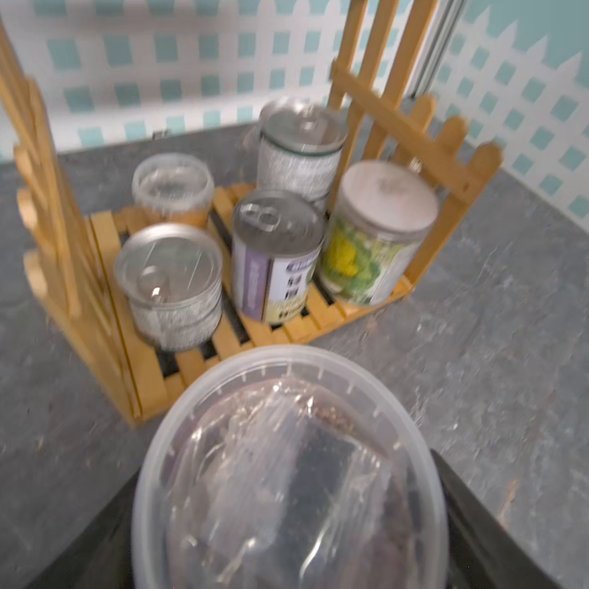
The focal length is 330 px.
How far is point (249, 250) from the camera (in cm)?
24.0
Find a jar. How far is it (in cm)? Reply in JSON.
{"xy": [384, 215], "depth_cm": 25.5}
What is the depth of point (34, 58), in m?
0.377
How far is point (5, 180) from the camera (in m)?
0.376
